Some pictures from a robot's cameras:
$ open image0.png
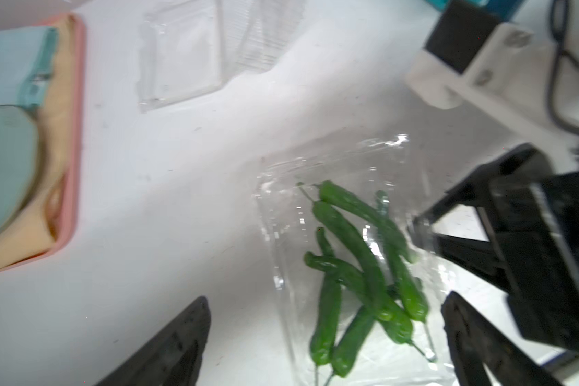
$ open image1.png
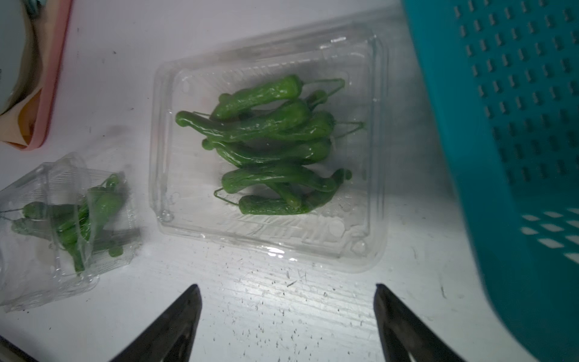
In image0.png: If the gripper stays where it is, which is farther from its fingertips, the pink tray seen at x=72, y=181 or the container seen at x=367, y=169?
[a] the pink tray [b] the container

a

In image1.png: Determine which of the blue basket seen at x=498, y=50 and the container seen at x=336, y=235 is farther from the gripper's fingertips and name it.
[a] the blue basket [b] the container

a

